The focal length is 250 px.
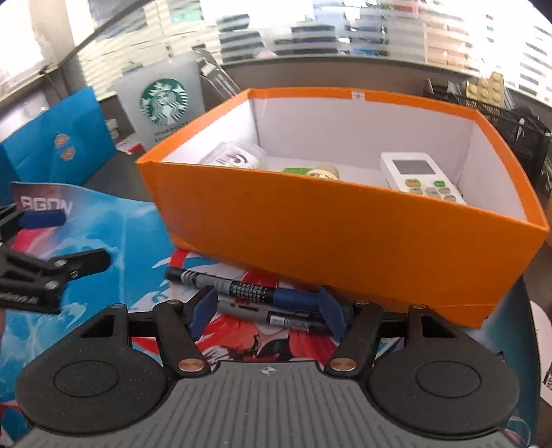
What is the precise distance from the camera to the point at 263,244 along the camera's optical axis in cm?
17.5

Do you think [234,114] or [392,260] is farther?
[234,114]

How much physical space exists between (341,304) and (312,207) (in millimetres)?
57

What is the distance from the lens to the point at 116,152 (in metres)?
0.544

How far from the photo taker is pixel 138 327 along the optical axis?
0.080 m

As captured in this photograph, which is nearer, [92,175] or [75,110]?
[75,110]

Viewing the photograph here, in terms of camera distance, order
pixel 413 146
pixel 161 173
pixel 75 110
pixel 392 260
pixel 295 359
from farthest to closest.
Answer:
pixel 75 110
pixel 413 146
pixel 161 173
pixel 295 359
pixel 392 260

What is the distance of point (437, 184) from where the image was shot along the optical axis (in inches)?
6.96

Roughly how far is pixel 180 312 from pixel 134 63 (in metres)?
0.724

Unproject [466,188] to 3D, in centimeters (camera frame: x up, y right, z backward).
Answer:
(4.6, 22.7, -22.5)

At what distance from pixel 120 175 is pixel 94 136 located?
16.2 cm

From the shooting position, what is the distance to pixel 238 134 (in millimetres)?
311

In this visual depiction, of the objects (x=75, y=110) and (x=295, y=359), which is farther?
(x=75, y=110)

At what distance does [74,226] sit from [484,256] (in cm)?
48.2

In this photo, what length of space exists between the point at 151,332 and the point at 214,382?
4.3cm

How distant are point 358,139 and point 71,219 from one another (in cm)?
45.4

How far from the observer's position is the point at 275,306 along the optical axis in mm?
181

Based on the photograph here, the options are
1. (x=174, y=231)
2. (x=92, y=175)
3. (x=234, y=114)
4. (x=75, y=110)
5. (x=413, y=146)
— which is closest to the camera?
(x=174, y=231)

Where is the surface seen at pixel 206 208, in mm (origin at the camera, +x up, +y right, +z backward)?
(14, -42, -180)

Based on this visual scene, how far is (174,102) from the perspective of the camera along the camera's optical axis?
32.3cm

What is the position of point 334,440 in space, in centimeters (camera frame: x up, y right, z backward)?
(-3.8, 1.2, -3.3)

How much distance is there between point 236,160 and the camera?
254mm

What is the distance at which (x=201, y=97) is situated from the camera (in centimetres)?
36.6
